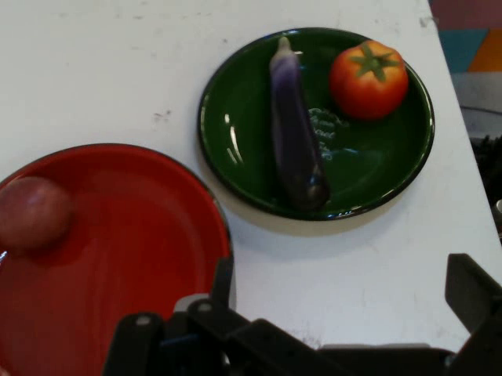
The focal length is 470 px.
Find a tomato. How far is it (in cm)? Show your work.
Pixel: (369, 78)
Opposite edges: (353, 47), (384, 116)
Size in pixels = √((384 - 353)² + (116 - 47)²) = 76 px
Actual size ≈ 7.3 cm
Distance from the camera = focal length × actual size / size in pixels = 470 × 7.3 / 76 = 45.1 cm
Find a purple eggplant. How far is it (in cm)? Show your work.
Pixel: (294, 129)
Opposite edges: (271, 130), (310, 121)
Size in pixels = √((310 - 271)² + (130 - 121)²) = 40 px
Actual size ≈ 3.6 cm
Distance from the camera = focal length × actual size / size in pixels = 470 × 3.6 / 40 = 42.3 cm
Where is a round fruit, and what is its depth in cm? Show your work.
Pixel: (31, 212)
Opposite edges: (36, 177), (36, 249)
Size in pixels = 249 - 177 = 72 px
Actual size ≈ 6.2 cm
Distance from the camera = focal length × actual size / size in pixels = 470 × 6.2 / 72 = 40.5 cm
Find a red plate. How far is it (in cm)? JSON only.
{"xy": [126, 259], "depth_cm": 42.8}
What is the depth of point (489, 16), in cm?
104.7
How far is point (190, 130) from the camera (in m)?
0.50
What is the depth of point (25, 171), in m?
0.44
